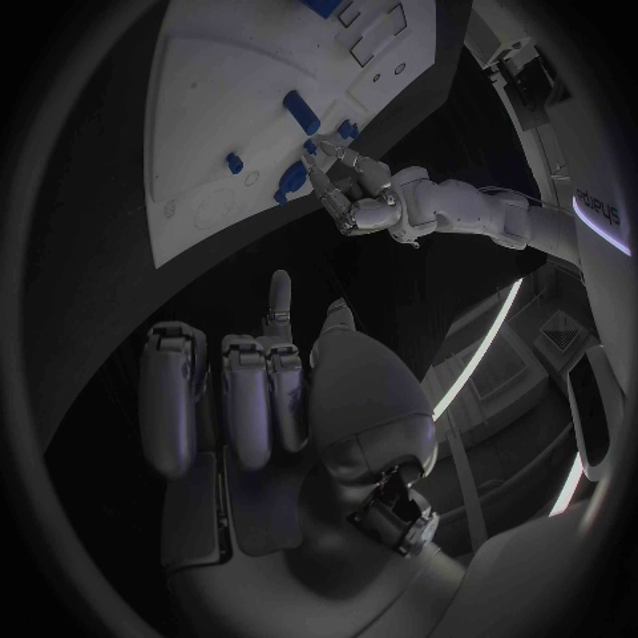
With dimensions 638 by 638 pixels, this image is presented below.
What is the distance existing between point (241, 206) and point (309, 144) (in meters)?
0.13

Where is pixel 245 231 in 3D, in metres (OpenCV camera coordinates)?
(-0.143, -0.141, 0.332)

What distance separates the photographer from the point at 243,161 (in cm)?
15.1

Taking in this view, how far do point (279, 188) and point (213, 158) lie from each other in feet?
0.60

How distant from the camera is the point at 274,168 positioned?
0.22 metres

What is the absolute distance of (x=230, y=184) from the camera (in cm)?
17.9

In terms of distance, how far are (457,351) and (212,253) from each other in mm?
3607

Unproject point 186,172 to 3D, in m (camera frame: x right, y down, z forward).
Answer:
(-0.104, -0.095, 0.103)

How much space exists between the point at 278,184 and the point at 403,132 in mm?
525

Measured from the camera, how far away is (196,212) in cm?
16.6

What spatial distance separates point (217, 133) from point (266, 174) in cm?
13.4

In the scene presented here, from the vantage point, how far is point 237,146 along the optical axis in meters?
0.13

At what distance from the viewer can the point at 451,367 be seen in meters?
2.52

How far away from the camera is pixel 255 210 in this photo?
0.29 m

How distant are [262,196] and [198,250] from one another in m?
0.13

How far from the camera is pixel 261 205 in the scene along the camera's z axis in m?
0.29

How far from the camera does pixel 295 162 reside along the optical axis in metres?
0.25

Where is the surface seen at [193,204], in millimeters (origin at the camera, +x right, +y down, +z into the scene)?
(-134, -101, 153)
